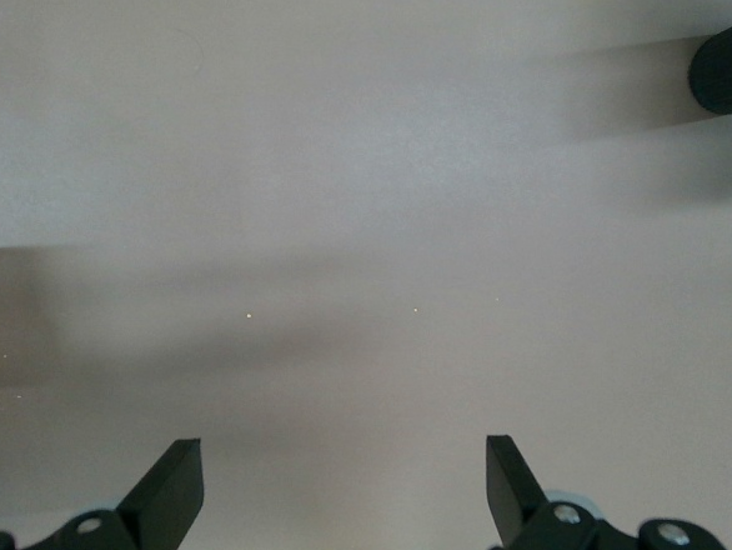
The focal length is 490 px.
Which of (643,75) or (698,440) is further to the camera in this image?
(698,440)

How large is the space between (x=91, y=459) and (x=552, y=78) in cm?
75.3

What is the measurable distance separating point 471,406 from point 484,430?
3.8cm

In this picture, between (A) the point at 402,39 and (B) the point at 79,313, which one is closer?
(A) the point at 402,39

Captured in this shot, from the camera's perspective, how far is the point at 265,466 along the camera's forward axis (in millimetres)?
638

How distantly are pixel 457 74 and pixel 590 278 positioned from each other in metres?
0.298

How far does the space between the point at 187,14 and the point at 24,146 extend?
0.251m

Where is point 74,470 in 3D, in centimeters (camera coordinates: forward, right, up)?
(64.0, -38.3, -25.7)

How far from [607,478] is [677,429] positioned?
0.113 metres

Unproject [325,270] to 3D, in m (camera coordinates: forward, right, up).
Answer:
(0.598, -0.050, 0.005)

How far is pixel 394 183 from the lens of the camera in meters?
0.582

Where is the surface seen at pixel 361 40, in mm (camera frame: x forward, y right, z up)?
(557, -5, 273)

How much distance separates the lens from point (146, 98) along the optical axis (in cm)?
56.8

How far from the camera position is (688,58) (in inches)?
21.95

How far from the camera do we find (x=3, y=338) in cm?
61.3

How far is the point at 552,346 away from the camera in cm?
61.2

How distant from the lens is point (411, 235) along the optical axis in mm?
592

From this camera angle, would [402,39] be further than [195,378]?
No

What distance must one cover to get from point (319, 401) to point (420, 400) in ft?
0.427

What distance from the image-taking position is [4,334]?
2.009 feet

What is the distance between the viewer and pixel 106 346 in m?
0.615
